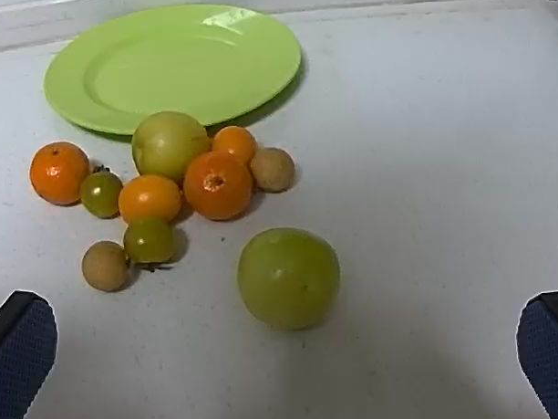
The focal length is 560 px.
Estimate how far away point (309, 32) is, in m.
0.55
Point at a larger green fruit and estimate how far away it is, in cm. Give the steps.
Pixel: (288, 278)
Opposite edges: (237, 266), (337, 291)
Size in the image = sqrt((337 - 237)**2 + (291 - 266)**2) = 103 px
Actual size ~ 4.8 cm
Distance from the camera = focal length * actual size / size in the image = 560 * 4.8 / 103 = 26.1 cm
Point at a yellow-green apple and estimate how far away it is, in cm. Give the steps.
Pixel: (170, 141)
Opposite edges: (133, 138), (205, 152)
Size in the image = sqrt((205 - 133)**2 + (152 - 138)**2) = 73 px
Actual size ~ 4.6 cm
Distance from the camera = focal length * actual size / size in the image = 560 * 4.6 / 73 = 35.3 cm
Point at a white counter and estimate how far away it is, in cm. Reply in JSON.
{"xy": [416, 194], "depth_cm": 35.0}
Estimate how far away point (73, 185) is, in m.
0.33
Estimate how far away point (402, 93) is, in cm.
45.0
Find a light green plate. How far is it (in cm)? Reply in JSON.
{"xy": [174, 68], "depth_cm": 47.7}
